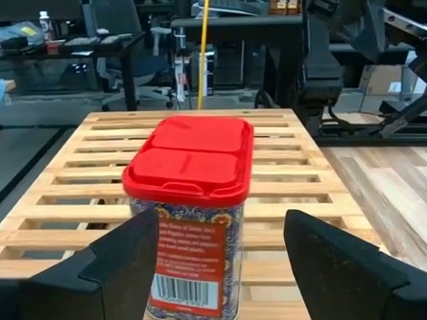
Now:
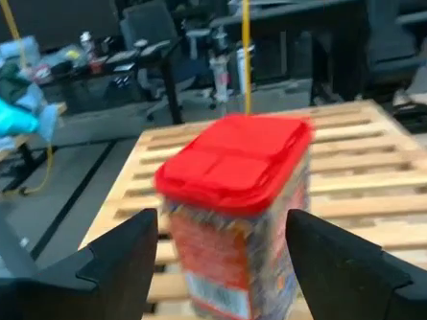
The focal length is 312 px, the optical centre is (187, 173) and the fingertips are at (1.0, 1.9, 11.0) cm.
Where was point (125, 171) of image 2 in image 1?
[59, 156]
